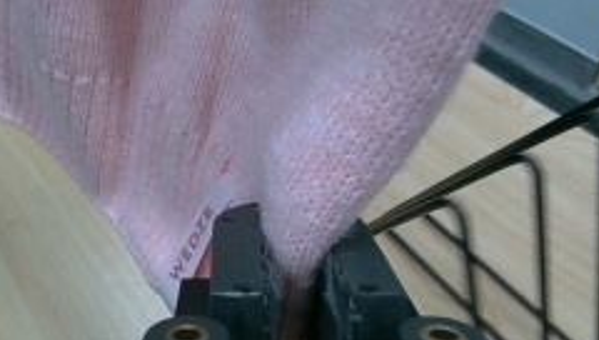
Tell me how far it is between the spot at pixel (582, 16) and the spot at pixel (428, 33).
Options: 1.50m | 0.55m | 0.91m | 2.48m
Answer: 1.50m
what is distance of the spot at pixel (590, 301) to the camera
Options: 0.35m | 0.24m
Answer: 0.35m
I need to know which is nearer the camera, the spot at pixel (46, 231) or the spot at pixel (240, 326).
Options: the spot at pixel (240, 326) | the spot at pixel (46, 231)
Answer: the spot at pixel (240, 326)
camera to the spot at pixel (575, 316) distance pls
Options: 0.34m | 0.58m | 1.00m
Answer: 0.34m
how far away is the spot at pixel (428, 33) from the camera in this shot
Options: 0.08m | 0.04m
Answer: 0.08m
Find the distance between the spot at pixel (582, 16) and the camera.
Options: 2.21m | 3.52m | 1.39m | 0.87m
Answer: 1.39m
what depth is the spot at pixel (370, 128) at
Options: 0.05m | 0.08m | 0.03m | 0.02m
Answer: 0.08m
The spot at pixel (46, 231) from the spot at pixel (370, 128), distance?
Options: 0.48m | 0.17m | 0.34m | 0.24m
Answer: 0.34m
